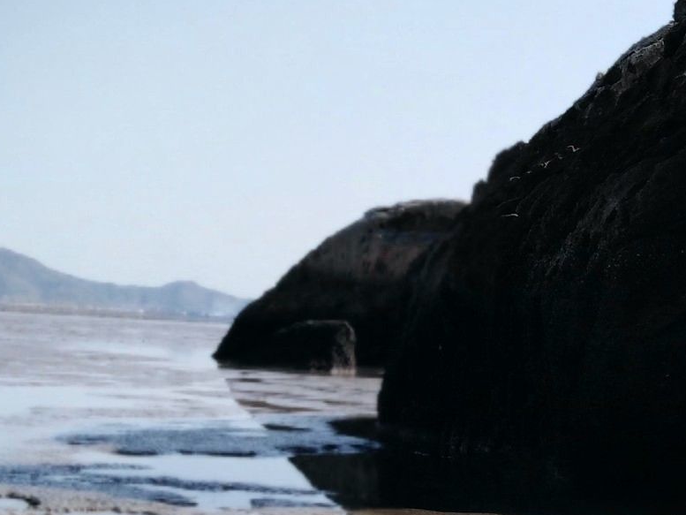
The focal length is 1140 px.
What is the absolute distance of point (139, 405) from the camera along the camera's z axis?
2494 cm

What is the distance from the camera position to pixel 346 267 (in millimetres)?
41711

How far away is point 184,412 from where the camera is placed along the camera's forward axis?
78.3 feet

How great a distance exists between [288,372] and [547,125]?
22.1 metres

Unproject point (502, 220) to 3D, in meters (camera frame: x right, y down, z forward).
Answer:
(2.46, -0.56, 17.49)

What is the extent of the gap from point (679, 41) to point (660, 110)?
1489mm

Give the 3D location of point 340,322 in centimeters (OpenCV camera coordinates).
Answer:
(-5, 231, 4004)

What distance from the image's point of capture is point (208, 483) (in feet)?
49.0

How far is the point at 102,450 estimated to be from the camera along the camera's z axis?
57.5ft

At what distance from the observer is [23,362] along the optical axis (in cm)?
3786

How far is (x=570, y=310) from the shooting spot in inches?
565

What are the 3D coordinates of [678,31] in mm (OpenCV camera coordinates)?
(4820, -3240, 16309)

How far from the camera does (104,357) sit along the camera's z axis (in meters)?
44.7

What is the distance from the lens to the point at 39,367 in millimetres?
36127
